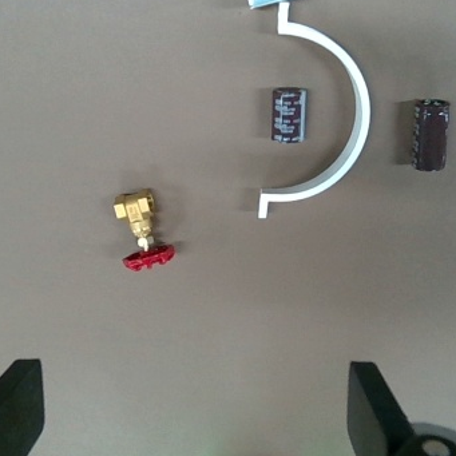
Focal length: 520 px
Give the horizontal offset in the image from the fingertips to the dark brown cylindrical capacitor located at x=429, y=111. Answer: My estimate is 18.8 cm to the right.
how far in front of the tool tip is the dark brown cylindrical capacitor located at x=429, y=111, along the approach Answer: 30.3 cm ahead.
